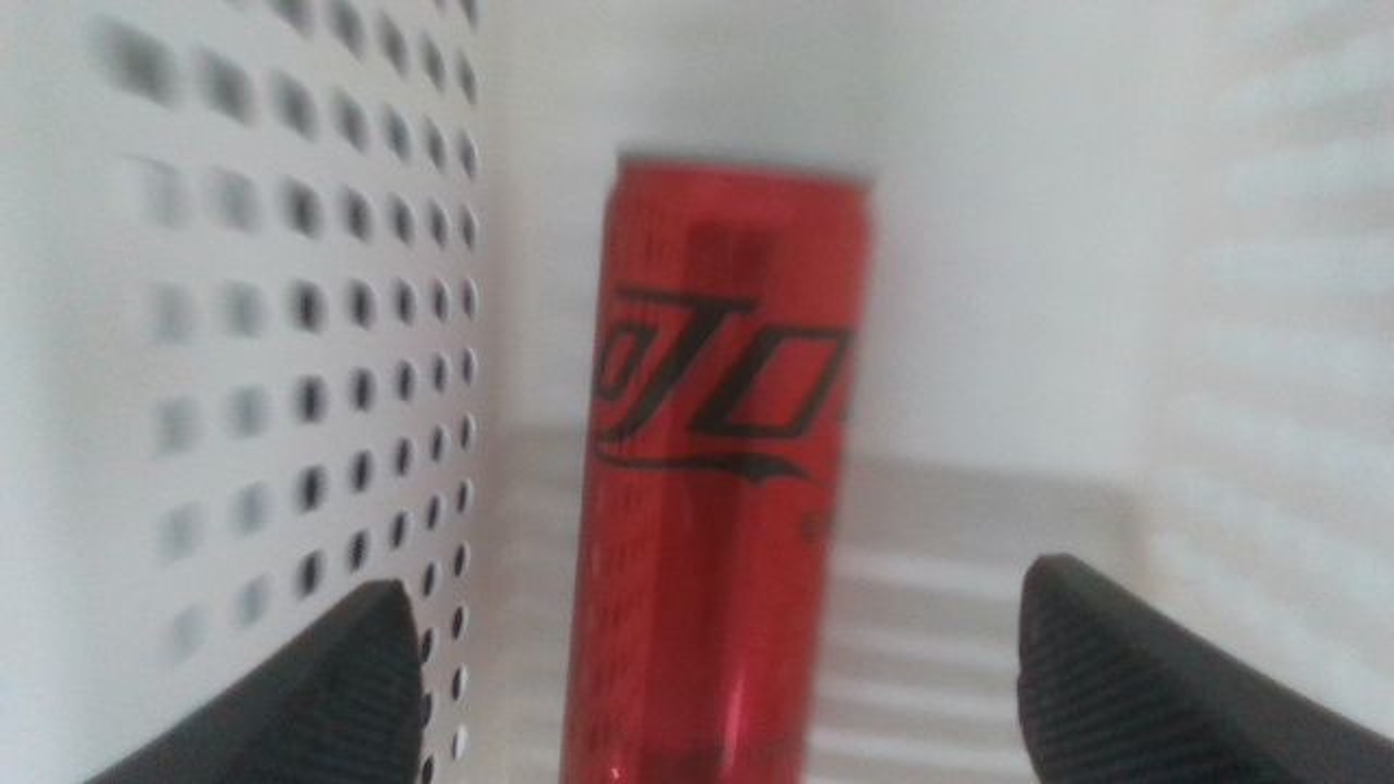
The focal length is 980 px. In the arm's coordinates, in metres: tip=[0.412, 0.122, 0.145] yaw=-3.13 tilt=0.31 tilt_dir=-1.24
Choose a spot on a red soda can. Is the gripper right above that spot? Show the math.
Red soda can: pixel (726, 445)
Where the gripper would land: (757, 525)
Gap right in the picture ≈ -0.006 m
Gap up in the picture ≈ 0.016 m
Picture right, in the arm's axes = (cos(yaw), sin(yaw)) = (cos(-3.13), sin(-3.13)) = (-1.000, -0.012)
Picture up, in the arm's axes = (-sin(yaw), cos(yaw)) = (0.012, -1.000)
Move = gap right × picture right + gap up × picture up = -0.006 × (-1.000, -0.012) + 0.016 × (0.012, -1.000) = (0.006, -0.016) m
Goal = tip + move = (0.412, 0.122) + (0.006, -0.016) = (0.418, 0.106) m
Length of the move = √(0.006² + (-0.016)²) = 0.017 m
Lined up (within 0.02 m)? 0.017 < 0.02, so yes
